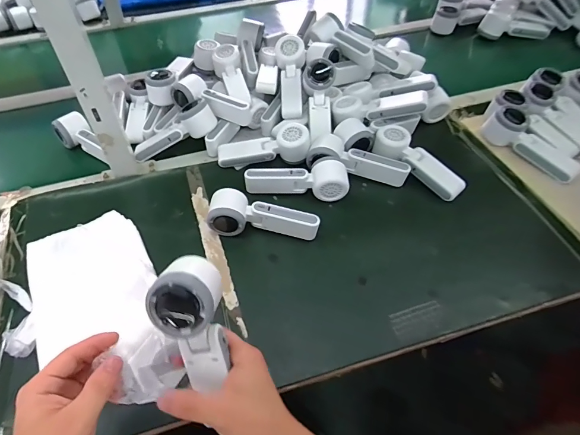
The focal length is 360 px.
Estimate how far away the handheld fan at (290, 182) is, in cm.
60.5
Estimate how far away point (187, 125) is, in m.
0.643
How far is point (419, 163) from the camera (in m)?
0.596
